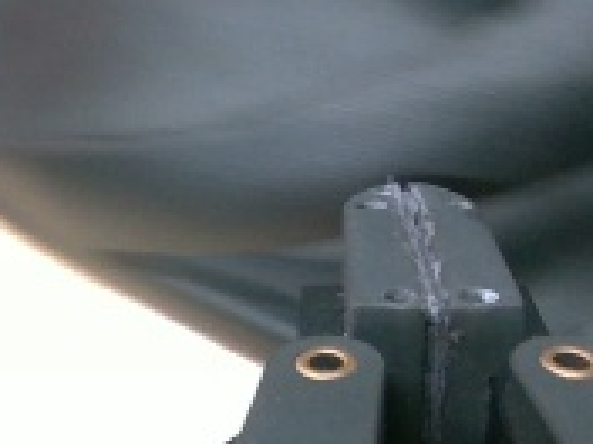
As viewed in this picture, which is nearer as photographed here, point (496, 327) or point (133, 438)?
point (496, 327)

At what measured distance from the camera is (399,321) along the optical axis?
79mm

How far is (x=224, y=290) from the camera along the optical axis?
150 mm

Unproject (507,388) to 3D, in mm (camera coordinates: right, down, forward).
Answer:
(21, 17, 73)

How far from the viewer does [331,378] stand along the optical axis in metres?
0.071

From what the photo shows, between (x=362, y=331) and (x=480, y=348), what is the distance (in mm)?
13

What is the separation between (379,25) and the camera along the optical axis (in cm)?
17.3

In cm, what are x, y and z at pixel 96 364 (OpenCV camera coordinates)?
(-4.9, 3.5, 18.4)

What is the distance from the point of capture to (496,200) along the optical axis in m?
0.129

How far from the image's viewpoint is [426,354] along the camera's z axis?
0.261 ft

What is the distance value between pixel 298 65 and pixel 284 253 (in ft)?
0.165

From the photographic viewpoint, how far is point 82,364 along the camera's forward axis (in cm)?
18.5

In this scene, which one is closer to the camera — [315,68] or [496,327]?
[496,327]

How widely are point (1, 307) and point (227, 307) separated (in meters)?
0.083

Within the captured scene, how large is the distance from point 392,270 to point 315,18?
0.357 ft

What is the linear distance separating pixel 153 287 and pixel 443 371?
0.314ft

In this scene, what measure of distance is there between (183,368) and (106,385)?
2.1cm

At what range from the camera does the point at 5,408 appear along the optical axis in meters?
0.188

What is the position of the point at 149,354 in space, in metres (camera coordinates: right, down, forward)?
(-0.035, 0.032, 0.179)

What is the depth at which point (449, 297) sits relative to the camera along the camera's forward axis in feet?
0.262
